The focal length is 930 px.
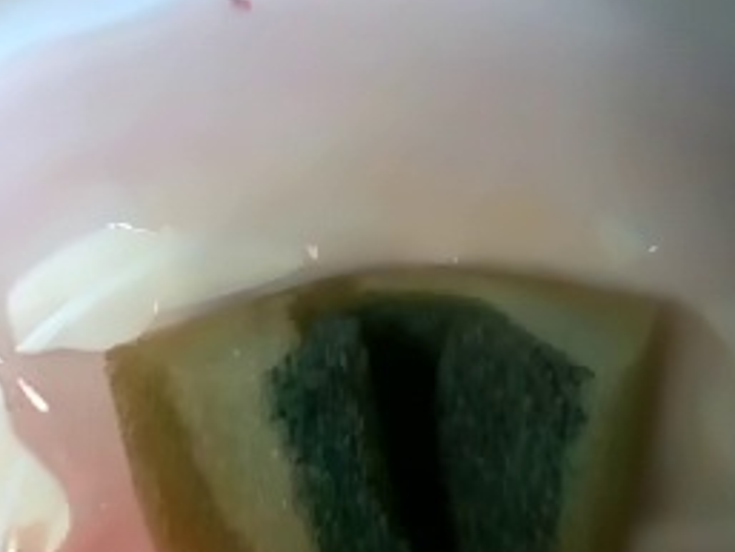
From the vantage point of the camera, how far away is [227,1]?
0.104m

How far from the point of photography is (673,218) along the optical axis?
10.6 cm

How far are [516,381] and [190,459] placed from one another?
0.123 feet

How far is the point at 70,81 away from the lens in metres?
0.105

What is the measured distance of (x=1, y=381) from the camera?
107 millimetres

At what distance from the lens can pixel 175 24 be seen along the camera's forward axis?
10.4 cm

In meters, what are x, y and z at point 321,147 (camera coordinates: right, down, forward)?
(-0.005, -0.014, 0.104)

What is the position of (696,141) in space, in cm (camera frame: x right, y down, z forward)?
(3.7, -1.5, 10.3)

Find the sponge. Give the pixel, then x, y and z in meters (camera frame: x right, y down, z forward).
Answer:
(378, 461), at (0.001, 0.020, 0.100)

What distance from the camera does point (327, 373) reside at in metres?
0.101

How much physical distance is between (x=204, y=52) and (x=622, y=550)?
0.075 metres

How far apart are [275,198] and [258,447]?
0.090 feet

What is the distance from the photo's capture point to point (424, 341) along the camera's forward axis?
0.102 metres

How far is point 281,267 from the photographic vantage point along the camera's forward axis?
105 mm

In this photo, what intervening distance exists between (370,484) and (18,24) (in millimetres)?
62
